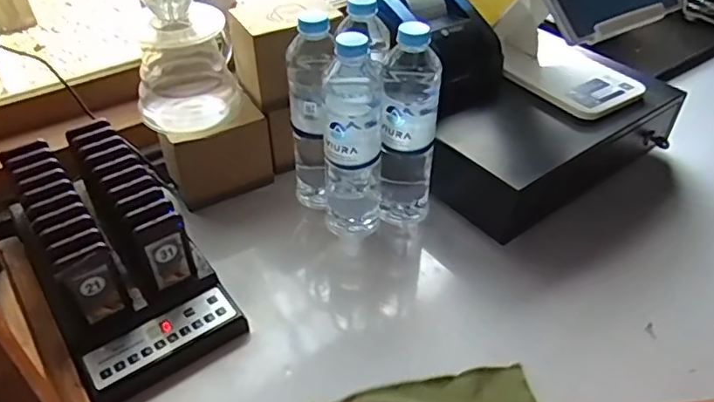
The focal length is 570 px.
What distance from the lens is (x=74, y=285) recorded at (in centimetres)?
49.9

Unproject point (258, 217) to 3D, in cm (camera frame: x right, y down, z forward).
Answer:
(-12.4, 2.1, 71.4)

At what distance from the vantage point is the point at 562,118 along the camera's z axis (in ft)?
2.230

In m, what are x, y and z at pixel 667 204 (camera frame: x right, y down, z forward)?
(0.395, 0.004, 0.726)

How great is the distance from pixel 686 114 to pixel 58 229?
0.845 meters

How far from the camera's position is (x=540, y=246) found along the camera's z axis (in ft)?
2.147

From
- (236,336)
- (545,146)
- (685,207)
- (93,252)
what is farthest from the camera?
(685,207)

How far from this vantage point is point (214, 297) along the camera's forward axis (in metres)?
0.568

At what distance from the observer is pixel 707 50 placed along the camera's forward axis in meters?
0.997

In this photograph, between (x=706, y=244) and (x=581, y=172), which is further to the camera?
(x=581, y=172)

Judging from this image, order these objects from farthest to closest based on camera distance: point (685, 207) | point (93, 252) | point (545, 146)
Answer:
1. point (685, 207)
2. point (545, 146)
3. point (93, 252)

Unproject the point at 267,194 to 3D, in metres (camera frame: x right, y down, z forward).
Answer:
(-0.115, -0.008, 0.729)

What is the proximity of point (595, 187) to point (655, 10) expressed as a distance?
222mm

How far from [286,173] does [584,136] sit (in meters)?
0.368

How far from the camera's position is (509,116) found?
68.5 centimetres

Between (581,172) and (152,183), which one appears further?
(581,172)

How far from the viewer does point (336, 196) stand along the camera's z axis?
0.677 metres

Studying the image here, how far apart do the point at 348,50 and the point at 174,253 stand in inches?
10.03

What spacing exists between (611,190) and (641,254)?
99mm

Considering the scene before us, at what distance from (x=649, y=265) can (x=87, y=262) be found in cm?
59.5

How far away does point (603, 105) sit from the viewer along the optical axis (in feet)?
2.262

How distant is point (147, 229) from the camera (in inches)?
20.36

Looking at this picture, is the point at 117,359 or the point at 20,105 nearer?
the point at 117,359
